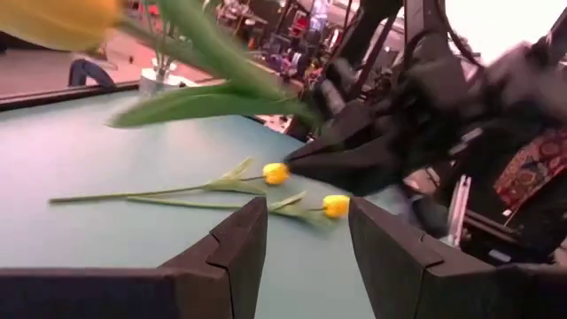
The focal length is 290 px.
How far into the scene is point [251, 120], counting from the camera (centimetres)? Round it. 73
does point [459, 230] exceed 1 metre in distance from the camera No.
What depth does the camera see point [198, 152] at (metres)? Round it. 0.49
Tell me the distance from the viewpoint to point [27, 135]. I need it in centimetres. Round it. 37
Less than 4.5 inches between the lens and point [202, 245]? Yes.
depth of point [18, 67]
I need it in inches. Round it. 96
